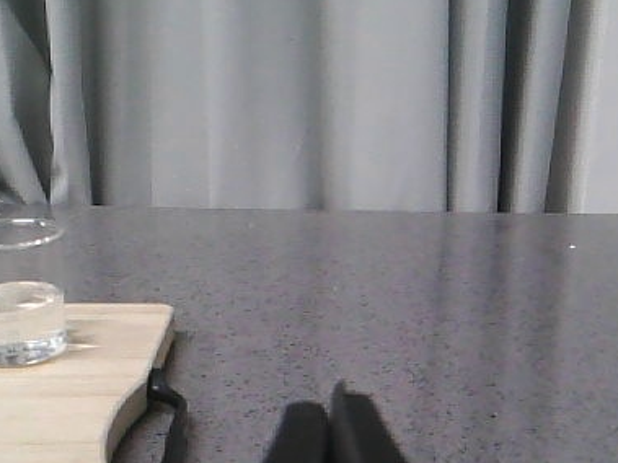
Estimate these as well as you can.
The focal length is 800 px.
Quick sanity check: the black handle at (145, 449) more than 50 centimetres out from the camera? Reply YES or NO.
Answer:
NO
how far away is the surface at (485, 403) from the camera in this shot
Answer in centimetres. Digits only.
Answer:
39.1
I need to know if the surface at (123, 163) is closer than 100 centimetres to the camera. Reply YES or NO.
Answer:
YES
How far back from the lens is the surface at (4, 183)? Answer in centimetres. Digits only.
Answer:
78.7
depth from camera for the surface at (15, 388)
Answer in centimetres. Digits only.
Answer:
36.0
